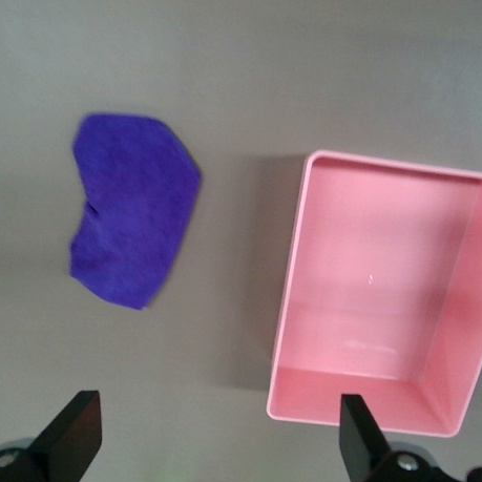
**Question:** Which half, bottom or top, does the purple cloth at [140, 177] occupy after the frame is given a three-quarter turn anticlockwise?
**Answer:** top

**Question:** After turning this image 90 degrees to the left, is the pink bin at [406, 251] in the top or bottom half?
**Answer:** top

